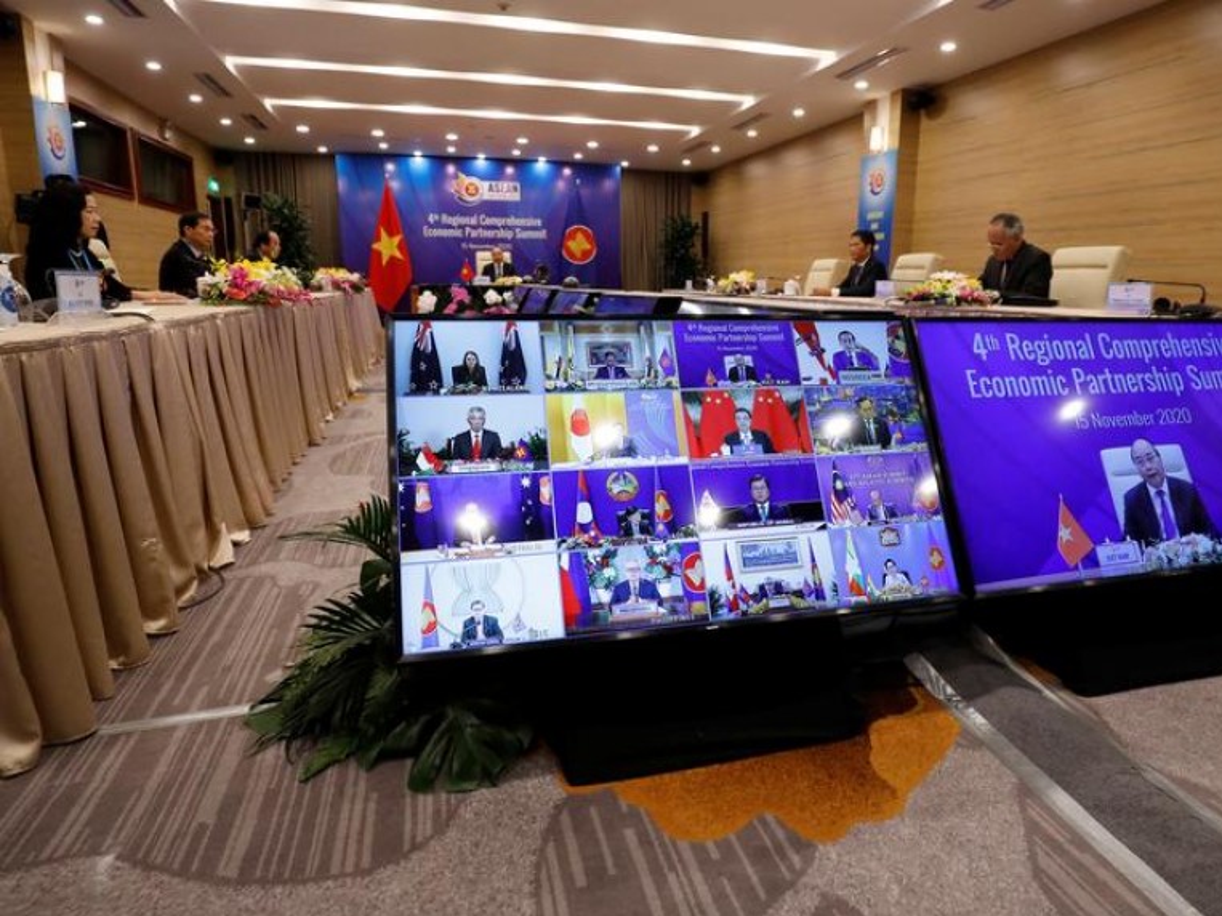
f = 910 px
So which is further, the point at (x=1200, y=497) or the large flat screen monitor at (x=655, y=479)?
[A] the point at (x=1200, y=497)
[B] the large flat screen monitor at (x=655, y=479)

[A]

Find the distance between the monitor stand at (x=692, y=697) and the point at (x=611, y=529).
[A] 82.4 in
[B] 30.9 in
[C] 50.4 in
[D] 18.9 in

[D]

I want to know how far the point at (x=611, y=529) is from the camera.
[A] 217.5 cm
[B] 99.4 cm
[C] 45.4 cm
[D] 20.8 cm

[A]

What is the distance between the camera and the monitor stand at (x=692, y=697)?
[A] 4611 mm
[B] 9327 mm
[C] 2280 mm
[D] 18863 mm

[C]

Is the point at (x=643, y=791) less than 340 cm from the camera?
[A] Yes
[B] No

[A]

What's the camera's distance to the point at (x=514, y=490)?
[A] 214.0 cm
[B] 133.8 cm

[A]

